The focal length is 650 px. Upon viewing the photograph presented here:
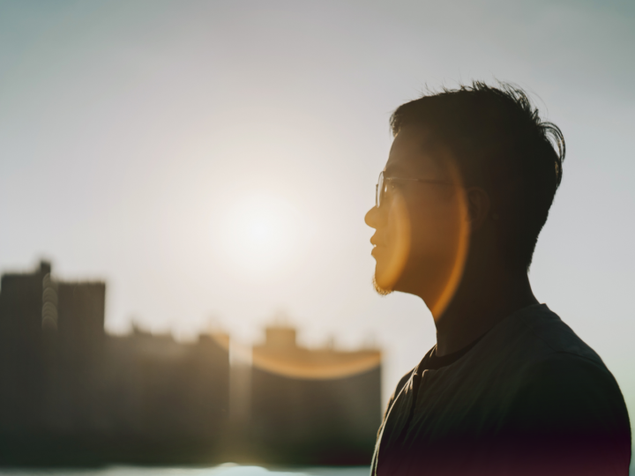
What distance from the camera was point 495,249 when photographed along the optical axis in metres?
1.91

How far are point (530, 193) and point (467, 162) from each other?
20 cm

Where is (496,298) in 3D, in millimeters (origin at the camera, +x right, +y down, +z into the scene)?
(512, 172, 1868)

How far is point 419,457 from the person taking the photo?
163cm

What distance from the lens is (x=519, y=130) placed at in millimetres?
2005

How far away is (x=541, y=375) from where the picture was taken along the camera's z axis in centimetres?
142

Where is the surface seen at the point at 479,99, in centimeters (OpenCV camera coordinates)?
(51, -44, 207)

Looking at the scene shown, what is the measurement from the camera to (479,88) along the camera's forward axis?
2.12 m

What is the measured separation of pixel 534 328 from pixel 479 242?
0.39 metres

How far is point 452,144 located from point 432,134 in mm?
80

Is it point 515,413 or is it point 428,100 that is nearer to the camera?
point 515,413

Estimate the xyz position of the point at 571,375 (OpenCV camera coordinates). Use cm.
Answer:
(54, 29, 139)

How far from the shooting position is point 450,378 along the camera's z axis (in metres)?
1.74

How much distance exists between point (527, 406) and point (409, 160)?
35.7 inches

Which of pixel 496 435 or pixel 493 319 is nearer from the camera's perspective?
pixel 496 435

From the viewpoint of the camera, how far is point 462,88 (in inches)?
84.0

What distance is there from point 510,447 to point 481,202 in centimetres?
75

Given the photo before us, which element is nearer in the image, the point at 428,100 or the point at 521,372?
the point at 521,372

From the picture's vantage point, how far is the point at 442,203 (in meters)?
1.97

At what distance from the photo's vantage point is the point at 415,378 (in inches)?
76.6

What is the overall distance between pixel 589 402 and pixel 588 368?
8 centimetres
